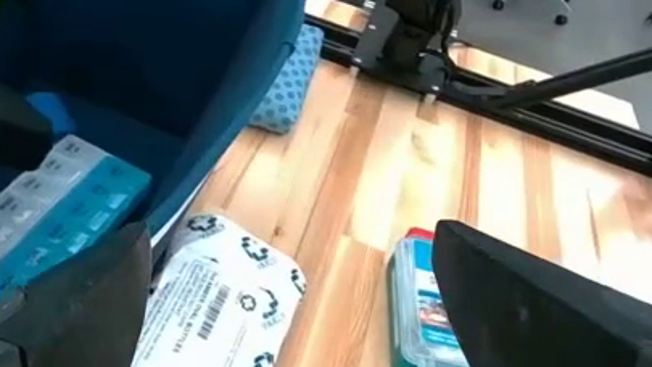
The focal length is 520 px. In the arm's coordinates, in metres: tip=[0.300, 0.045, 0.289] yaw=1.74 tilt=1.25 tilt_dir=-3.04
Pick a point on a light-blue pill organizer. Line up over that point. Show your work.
Light-blue pill organizer: at (29, 222)
Going straight down, the gripper lands: below the picture
Error right in the picture ≈ -0.134 m
Error up in the picture ≈ 0.205 m
Picture right, in the arm's axes = (cos(yaw), sin(yaw)) = (cos(1.74), sin(1.74)) = (-0.168, 0.986)
Picture up, in the arm's axes = (-sin(yaw), cos(yaw)) = (-0.986, -0.168)
Move = error right × picture right + error up × picture up = -0.134 × (-0.168, 0.986) + 0.205 × (-0.986, -0.168) = (-0.180, -0.167) m
New position = tip + move = (0.300, 0.045) + (-0.180, -0.167) = (0.120, -0.122) m
Length of the move = √((-0.180)² + (-0.167)²) = 0.246 m
Lined up before the move (within 0.02 m)? 0.246 ≥ 0.02, so no
